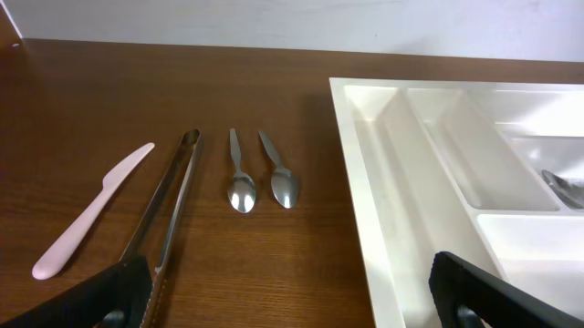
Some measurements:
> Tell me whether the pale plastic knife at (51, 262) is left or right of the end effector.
left
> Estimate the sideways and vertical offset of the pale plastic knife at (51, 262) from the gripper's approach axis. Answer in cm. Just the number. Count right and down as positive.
[-19.5, 10.4]
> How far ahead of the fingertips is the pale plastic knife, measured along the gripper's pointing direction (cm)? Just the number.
10.7
